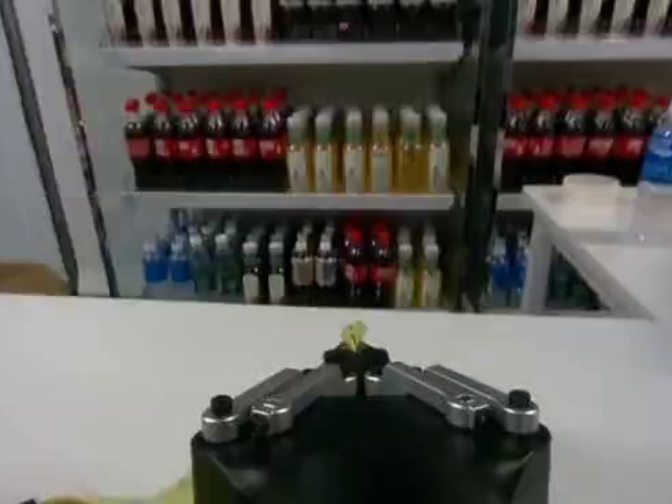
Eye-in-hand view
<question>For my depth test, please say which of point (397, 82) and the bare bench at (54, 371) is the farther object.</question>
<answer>I think point (397, 82).</answer>
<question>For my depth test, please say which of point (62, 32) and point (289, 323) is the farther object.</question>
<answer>I think point (62, 32).</answer>
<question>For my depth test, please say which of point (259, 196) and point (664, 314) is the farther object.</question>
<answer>I think point (259, 196).</answer>
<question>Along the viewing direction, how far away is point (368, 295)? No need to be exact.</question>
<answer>It's roughly 1287 mm from the lens.</answer>
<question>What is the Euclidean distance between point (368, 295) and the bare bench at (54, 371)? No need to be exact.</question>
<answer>Around 947 mm, point to point.</answer>
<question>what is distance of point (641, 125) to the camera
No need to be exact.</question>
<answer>About 1092 mm from the camera.</answer>
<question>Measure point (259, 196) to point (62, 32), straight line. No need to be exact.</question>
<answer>That's roughly 572 mm.</answer>
